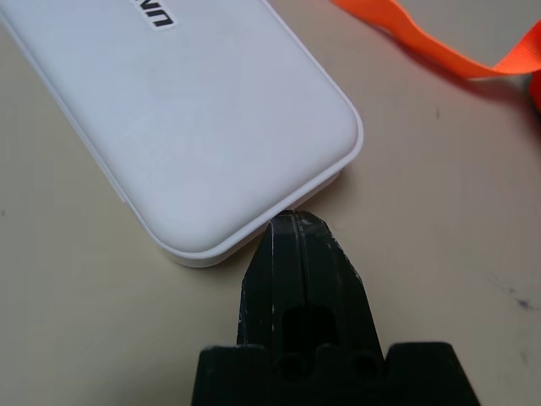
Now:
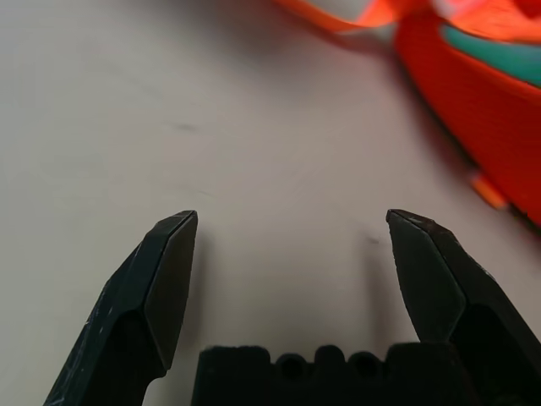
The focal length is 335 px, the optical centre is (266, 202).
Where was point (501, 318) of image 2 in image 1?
on the gripper
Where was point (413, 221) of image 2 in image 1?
on the gripper
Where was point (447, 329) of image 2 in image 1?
on the gripper
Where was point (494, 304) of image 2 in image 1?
on the gripper
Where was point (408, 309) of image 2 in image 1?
on the gripper
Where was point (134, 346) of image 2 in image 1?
on the gripper
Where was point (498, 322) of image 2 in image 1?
on the gripper
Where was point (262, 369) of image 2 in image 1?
on the gripper
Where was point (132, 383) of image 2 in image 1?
on the gripper
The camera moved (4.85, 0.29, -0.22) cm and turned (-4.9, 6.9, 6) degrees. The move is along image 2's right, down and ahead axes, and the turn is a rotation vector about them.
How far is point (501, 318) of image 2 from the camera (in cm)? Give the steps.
Match in image 1: it moves with the camera, so can't triangulate
Estimated depth ~ 7.1 cm
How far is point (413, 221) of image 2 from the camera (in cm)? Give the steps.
Match in image 1: it moves with the camera, so can't triangulate
Estimated depth ~ 10.7 cm
